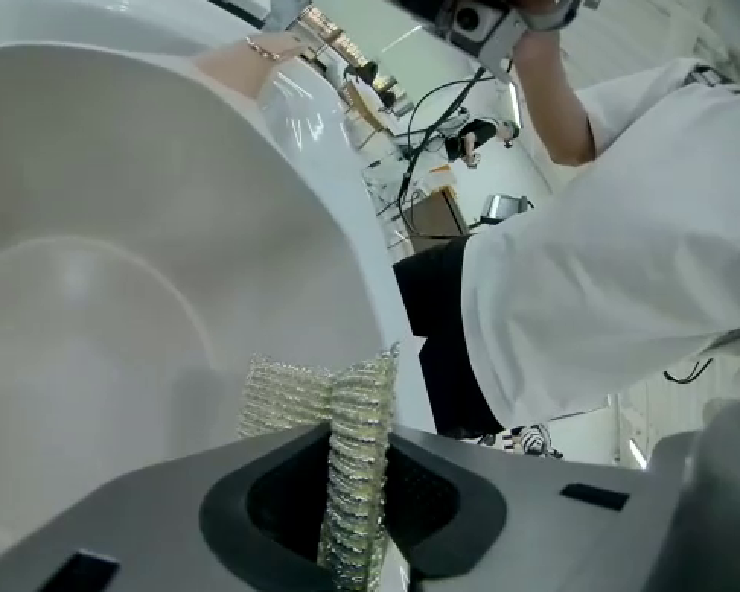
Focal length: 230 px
The camera sees point column 434, row 449 at a depth of 71 mm.
The depth of point column 226, row 492 is 45 mm.
Seen from the camera, point column 332, row 484 lies at a depth of 81 mm.
The Euclidean distance from point column 226, row 492 to point column 434, row 449 measures 69 mm.
